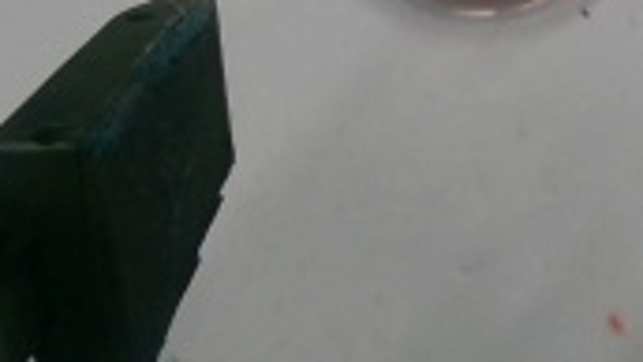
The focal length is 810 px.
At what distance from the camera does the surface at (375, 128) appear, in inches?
The depth is 8.4 in.
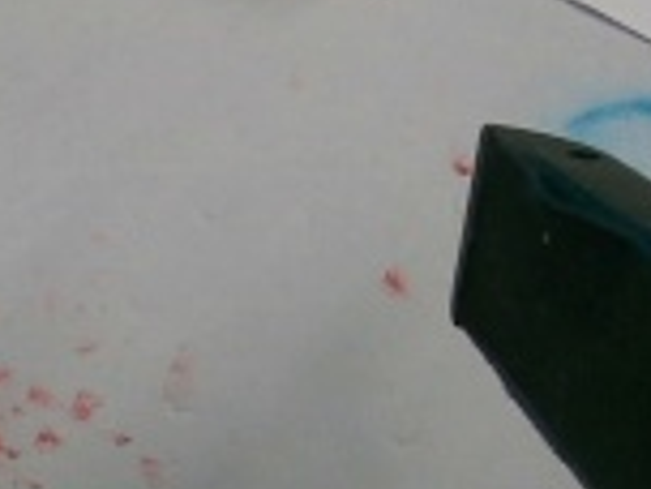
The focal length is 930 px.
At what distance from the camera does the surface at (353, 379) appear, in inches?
The depth is 6.4 in.
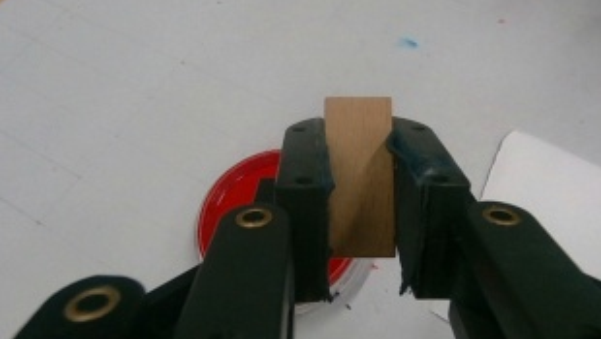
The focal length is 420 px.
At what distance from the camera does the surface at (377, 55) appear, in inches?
The depth is 9.9 in.
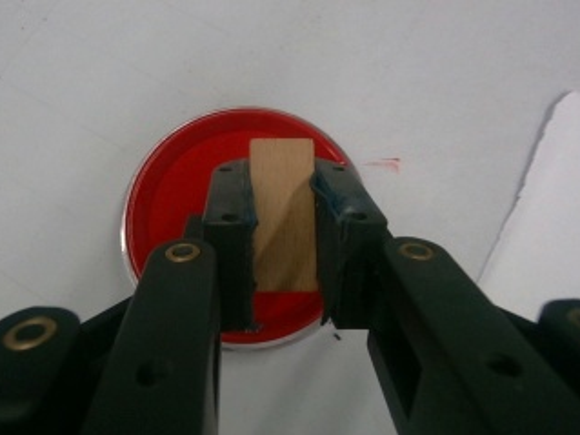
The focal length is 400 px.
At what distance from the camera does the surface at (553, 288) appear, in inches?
The depth is 5.5 in.
